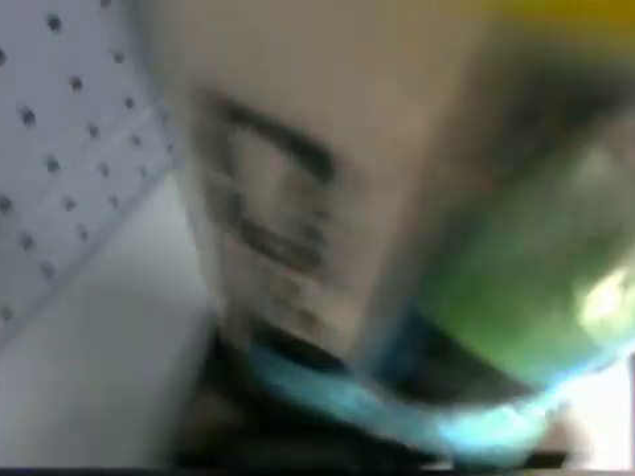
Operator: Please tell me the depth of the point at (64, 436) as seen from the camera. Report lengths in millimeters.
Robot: 172 mm or so.
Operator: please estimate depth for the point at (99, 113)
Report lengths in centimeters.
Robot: Somewhere near 21.0 cm.
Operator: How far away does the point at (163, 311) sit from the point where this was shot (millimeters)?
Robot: Approximately 207 mm.
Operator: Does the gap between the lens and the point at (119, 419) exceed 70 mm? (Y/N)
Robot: Y
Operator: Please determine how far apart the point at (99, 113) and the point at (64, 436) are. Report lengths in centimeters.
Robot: 14.6 cm
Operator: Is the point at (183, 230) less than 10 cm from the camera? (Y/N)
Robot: N
